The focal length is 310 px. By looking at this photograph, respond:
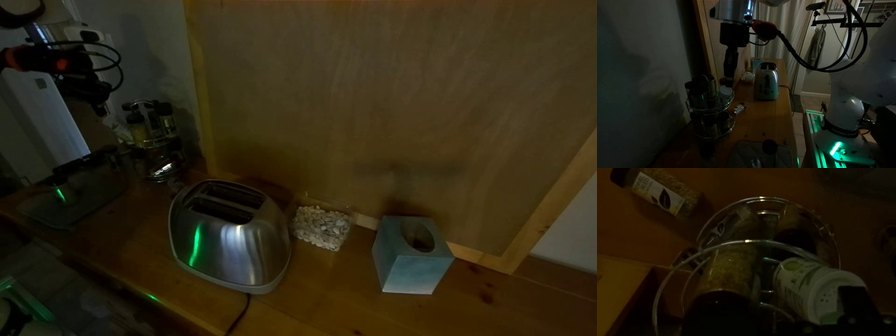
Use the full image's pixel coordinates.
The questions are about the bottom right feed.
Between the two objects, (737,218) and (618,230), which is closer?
(737,218)

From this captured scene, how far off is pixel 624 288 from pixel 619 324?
0.05m

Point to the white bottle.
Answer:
[799,285]

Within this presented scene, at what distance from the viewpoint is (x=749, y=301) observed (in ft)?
0.67

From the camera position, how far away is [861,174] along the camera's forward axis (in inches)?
14.27

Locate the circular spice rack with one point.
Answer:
[754, 241]

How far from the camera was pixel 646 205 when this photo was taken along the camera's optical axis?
1.379 ft

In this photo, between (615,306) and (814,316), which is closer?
(814,316)

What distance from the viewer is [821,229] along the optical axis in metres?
0.36

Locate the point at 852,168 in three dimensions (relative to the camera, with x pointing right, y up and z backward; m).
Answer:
(0.125, 0.099, -0.361)

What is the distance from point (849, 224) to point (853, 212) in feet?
0.06

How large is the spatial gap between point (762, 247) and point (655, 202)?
16.1 cm

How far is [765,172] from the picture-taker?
1.257ft

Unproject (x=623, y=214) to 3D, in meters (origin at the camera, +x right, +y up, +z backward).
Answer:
(-0.152, 0.046, -0.430)

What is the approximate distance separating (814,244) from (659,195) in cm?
17.9

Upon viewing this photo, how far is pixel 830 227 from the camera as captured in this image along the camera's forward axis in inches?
15.87

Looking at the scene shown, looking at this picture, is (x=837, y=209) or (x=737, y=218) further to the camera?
(x=837, y=209)

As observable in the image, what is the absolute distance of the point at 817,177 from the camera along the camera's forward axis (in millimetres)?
377

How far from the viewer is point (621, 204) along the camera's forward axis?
1.390 ft
